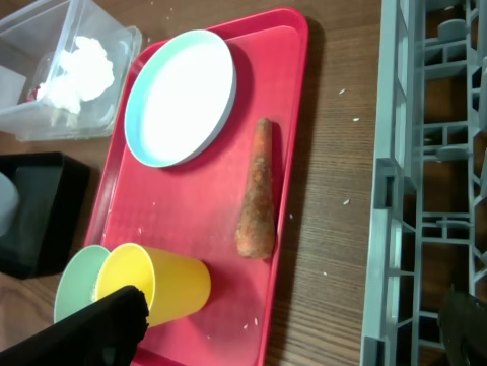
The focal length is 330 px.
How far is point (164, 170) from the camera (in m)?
0.418
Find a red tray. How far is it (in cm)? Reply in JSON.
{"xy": [166, 208], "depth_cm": 39.8}
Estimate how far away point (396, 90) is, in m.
0.199
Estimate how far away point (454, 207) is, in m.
0.252
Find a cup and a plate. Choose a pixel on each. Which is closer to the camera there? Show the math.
Cup: at (170, 276), depth ≈ 28.5 cm
Plate: at (183, 95), depth ≈ 43.3 cm
Comparison: 28.5 < 43.3
Closer: cup
